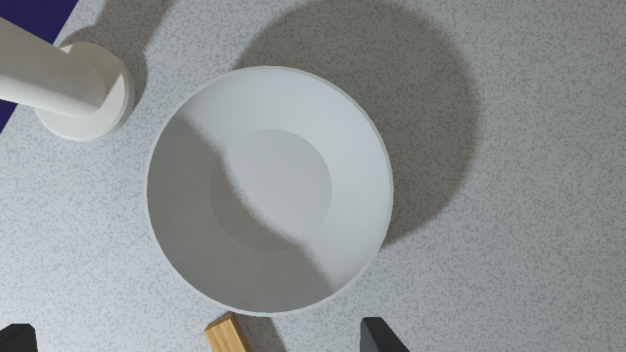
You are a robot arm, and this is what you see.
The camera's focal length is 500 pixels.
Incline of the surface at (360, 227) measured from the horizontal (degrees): 49°
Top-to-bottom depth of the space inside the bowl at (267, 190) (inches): 2 in
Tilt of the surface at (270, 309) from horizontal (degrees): 80°
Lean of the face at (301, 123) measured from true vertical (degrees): 57°
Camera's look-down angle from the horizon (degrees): 87°
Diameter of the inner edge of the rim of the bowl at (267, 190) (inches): 8 in
